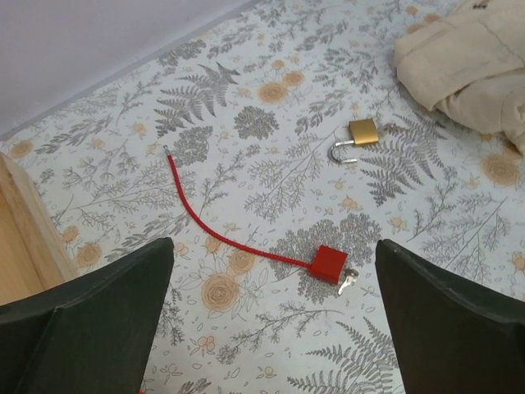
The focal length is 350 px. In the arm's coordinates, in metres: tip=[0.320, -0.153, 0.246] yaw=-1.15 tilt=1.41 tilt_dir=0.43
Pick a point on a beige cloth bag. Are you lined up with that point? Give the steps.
Beige cloth bag: at (504, 65)
Spot straight below the gripper: (287, 339)
Error right in the picture ≈ 0.266 m
Error up in the picture ≈ 0.298 m
Picture right, in the arm's axes = (cos(yaw), sin(yaw)) = (cos(-1.15), sin(-1.15)) = (0.408, -0.913)
Picture up, in the arm's axes = (-sin(yaw), cos(yaw)) = (0.913, 0.408)
Move = error right × picture right + error up × picture up = 0.266 × (0.408, -0.913) + 0.298 × (0.913, 0.408) = (0.381, -0.121) m
Goal = tip + move = (0.320, -0.153) + (0.381, -0.121) = (0.701, -0.274) m
Length of the move = √(0.381² + (-0.121)²) = 0.400 m
Lined up (within 0.02 m)? 0.400 ≥ 0.02, so no
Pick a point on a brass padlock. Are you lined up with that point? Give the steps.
Brass padlock: at (363, 129)
Spot straight below the gripper: (287, 339)
Error right in the picture ≈ 0.101 m
Error up in the picture ≈ 0.252 m
Picture right, in the arm's axes = (cos(yaw), sin(yaw)) = (cos(-1.15), sin(-1.15)) = (0.408, -0.913)
Picture up, in the arm's axes = (-sin(yaw), cos(yaw)) = (0.913, 0.408)
Move = error right × picture right + error up × picture up = 0.101 × (0.408, -0.913) + 0.252 × (0.913, 0.408) = (0.271, 0.011) m
Goal = tip + move = (0.320, -0.153) + (0.271, 0.011) = (0.591, -0.142) m
Length of the move = √(0.271² + 0.011²) = 0.271 m
Lined up (within 0.02 m)? 0.271 ≥ 0.02, so no
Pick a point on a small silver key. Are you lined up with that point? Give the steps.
Small silver key: at (351, 272)
Spot straight below the gripper: (287, 339)
Error right in the picture ≈ 0.068 m
Error up in the picture ≈ 0.066 m
Picture right, in the arm's axes = (cos(yaw), sin(yaw)) = (cos(-1.15), sin(-1.15)) = (0.408, -0.913)
Picture up, in the arm's axes = (-sin(yaw), cos(yaw)) = (0.913, 0.408)
Move = error right × picture right + error up × picture up = 0.068 × (0.408, -0.913) + 0.066 × (0.913, 0.408) = (0.088, -0.035) m
Goal = tip + move = (0.320, -0.153) + (0.088, -0.035) = (0.408, -0.188) m
Length of the move = √(0.088² + (-0.035)²) = 0.095 m
Lined up (within 0.02 m)? 0.095 ≥ 0.02, so no
